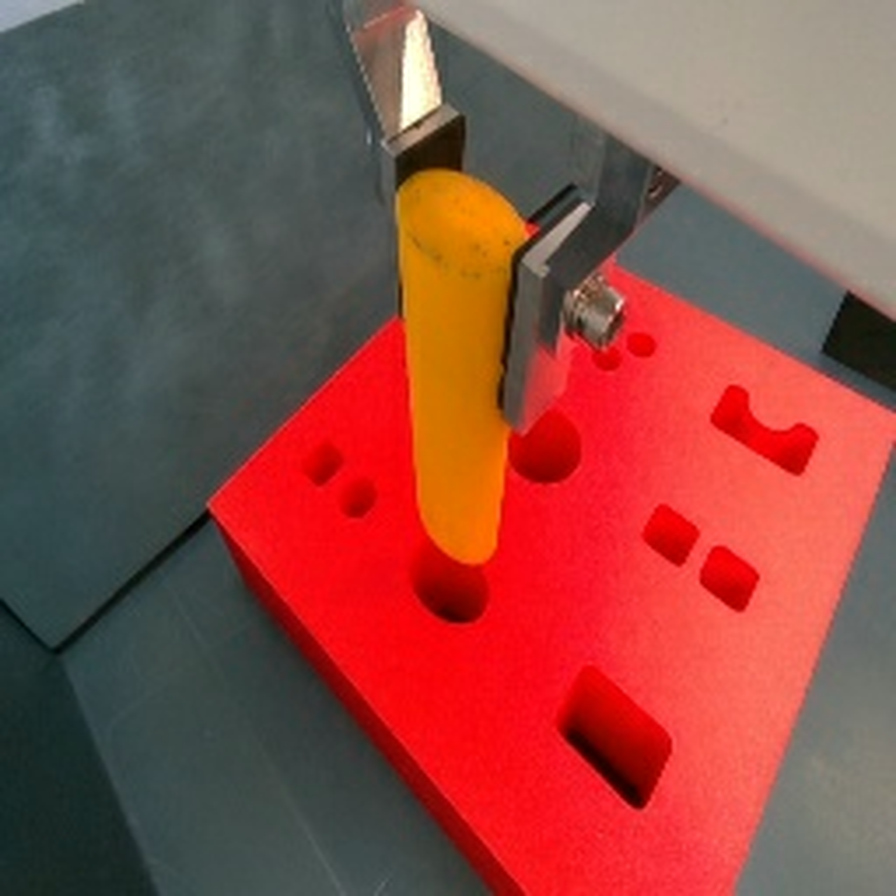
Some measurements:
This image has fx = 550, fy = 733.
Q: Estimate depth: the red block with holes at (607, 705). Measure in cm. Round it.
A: 21 cm
